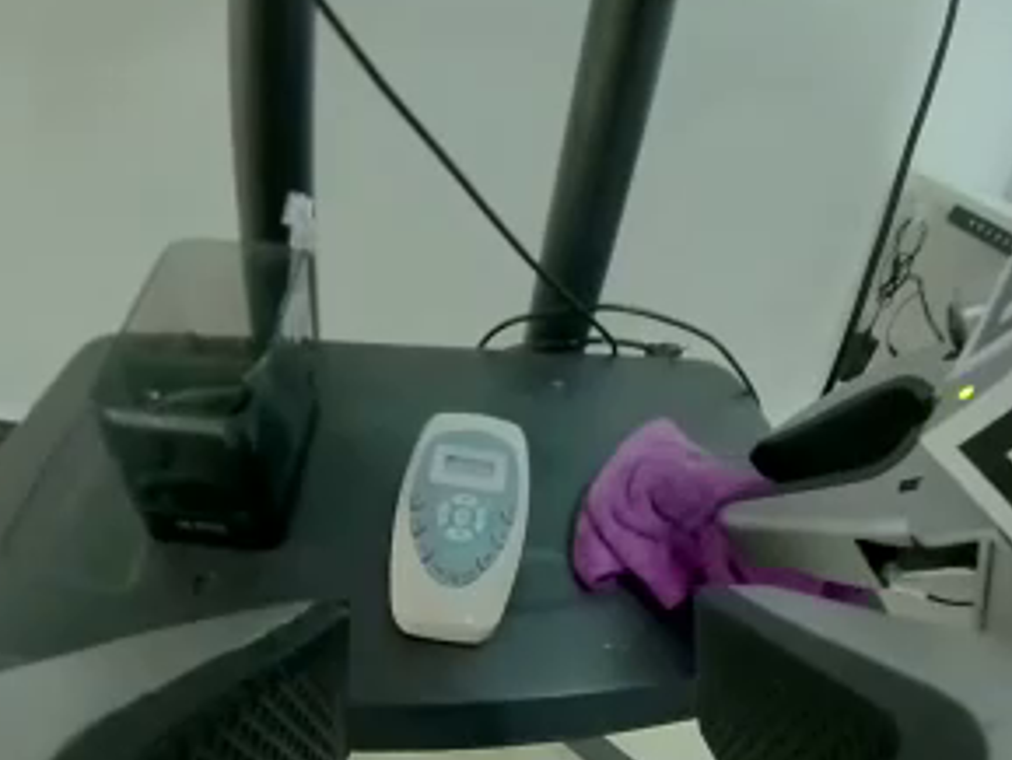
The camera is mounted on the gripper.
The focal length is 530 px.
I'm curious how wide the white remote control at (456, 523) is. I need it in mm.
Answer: Close to 55 mm.
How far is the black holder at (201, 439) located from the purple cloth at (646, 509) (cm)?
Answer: roughly 19.1 cm
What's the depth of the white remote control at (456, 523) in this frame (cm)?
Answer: It's about 22.0 cm away.
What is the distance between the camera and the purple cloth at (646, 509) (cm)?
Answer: About 23.4 cm.
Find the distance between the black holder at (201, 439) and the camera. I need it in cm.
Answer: Approximately 18.1 cm.
